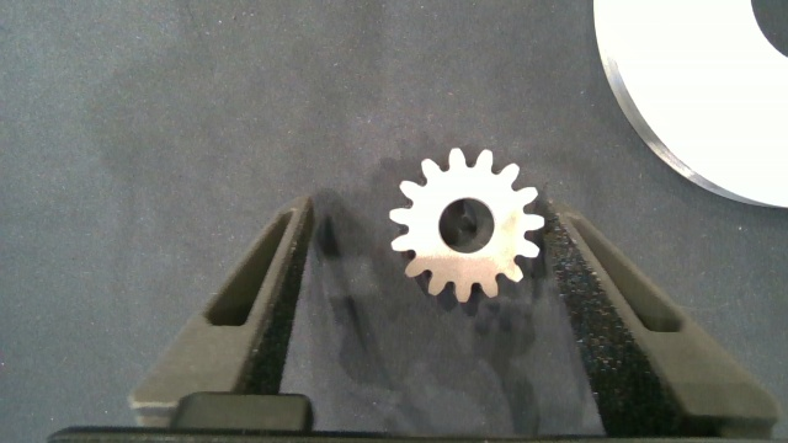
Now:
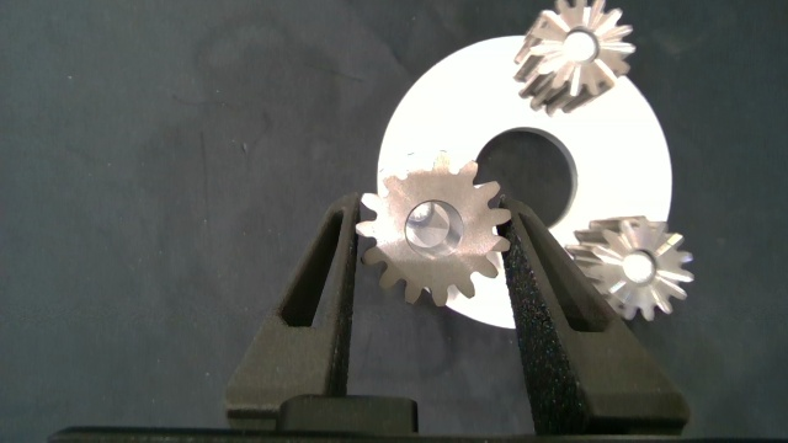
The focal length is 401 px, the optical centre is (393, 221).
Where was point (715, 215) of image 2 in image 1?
out of view
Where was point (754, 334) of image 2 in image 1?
out of view
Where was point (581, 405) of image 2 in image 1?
on the gripper
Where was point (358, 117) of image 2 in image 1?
out of view
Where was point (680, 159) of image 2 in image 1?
out of view
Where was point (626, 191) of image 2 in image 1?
out of view
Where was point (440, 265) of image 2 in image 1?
moved
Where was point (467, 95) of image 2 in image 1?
out of view
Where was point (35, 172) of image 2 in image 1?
out of view
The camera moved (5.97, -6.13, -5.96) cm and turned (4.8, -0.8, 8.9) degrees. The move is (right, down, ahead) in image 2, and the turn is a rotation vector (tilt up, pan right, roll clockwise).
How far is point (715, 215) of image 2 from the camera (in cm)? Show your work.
Match in image 1: out of view, so can't triangulate
Depth by eye ≈ 19.9 cm
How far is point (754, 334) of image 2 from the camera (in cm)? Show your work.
Match in image 1: out of view, so can't triangulate
Depth by eye ≈ 19.9 cm
